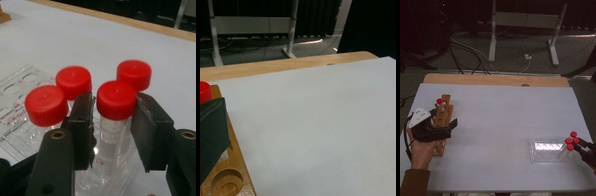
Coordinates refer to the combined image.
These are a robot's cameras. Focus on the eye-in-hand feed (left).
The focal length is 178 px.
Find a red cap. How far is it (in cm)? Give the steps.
Location: (117, 99)
Edge pixels: (116, 80), (116, 120)
Span in pixels = 120 − 80 = 40 px
True span ≈ 2.0 cm
Depth = focal length × true span ÷ span in pixels = 178 × 2.0 ÷ 40 = 8.9 cm
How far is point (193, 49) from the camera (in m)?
0.37
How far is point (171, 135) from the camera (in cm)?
7.1
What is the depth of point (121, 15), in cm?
185.5
